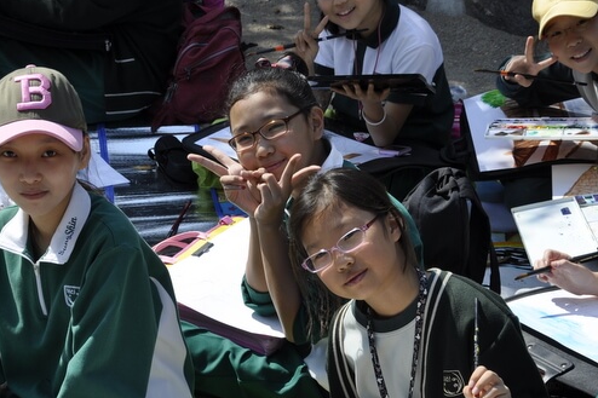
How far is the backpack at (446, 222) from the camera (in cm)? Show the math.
Edges: (449, 166), (490, 289)
Actual size ≈ 35.5 cm
Apparent size = √((490 − 449)² + (289 − 166)²) = 130 px
Focal length ≈ 1100 px
Distance from the camera = focal length × actual size ÷ apparent size = 1100 × 35.5 ÷ 130 = 300.4 cm
